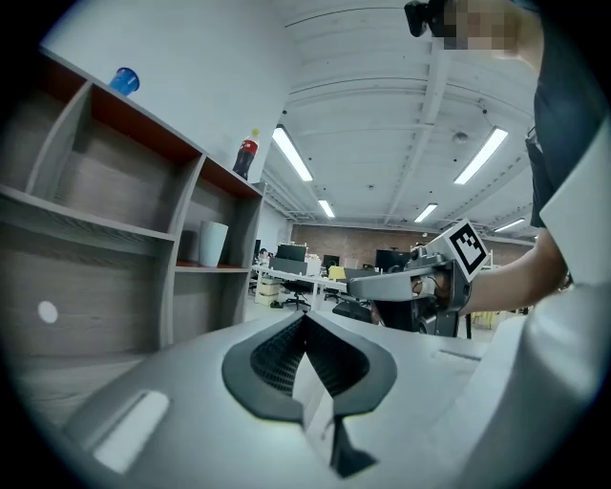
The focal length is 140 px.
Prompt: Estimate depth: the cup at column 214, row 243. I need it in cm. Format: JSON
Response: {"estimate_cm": 36.0}

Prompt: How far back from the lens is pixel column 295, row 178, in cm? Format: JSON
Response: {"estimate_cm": 319.8}

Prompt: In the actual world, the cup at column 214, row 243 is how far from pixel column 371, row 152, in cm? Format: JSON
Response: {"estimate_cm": 263.2}

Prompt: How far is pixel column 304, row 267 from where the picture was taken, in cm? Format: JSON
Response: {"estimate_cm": 256.2}

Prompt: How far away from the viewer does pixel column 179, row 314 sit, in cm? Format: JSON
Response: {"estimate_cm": 34.2}

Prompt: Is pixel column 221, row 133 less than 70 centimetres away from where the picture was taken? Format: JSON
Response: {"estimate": true}

